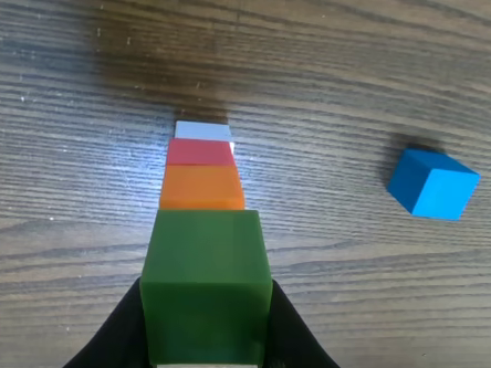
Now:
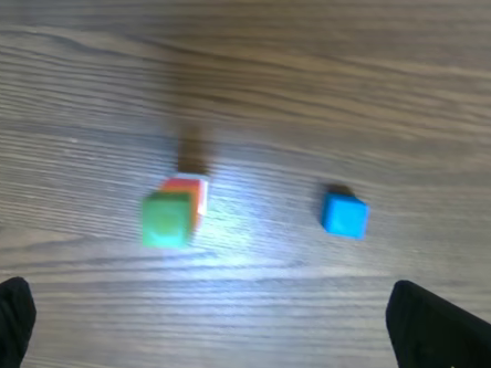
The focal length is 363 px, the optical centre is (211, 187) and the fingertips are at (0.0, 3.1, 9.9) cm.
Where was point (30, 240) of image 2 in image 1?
out of view
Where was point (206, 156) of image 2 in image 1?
[223, 93]
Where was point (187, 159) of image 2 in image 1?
[191, 98]
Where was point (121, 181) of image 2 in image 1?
[80, 136]
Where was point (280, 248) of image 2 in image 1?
[324, 223]
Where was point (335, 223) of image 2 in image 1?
[428, 200]
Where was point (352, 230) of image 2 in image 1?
[452, 206]
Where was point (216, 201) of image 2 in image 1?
[238, 163]
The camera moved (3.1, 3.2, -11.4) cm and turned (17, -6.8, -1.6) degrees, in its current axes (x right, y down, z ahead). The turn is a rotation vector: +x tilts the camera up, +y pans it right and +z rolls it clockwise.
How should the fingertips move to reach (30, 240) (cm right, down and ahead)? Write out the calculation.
Match in image 1: out of view, so can't triangulate
Depth by eye ≈ 31.0 cm
Right of the camera ≈ -15.6 cm
Down from the camera ≈ 4.6 cm
Offset = (right, down, depth) − fingertips = (-15.6, 4.6, 31.0) − (0.0, 3.1, 9.9) = (-15.6, 1.5, 21.1) cm
Between the fingers? no
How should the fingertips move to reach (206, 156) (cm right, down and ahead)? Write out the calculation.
Match in image 1: (223, 93)
Lens distortion: small
Without the rotation = (223, 93) rotated by (-17, 6.8, 1.6) degrees = (267, 203)
Shift in x = 267 − 206 = 61 px
Pixels from centre = 267 − 211 = 56 px
Depth = (focal length × move right − pixels from centre × move ahead) ÷ shift = (363 × 3.1 − 56 × (-11.4)) ÷ 61 = (1125.3 − (-638.4)) ÷ 61 = 1763.7 ÷ 61 = 28.9 cm
Right of the camera = (x − centre x) × depth ÷ focal length = (206 − 211) × 28.9 ÷ 363 = -0.4 cm
Down from the camera = (y − centre y) × depth ÷ focal length = (156 − 187) × 28.9 ÷ 363 = -2.5 cm
Offset = (right, down, depth) − fingertips = (-0.4, -2.5, 28.9) − (0.0, 3.1, 9.9) = (-0.4, -5.6, 19.0) cm
Between the fingers? no
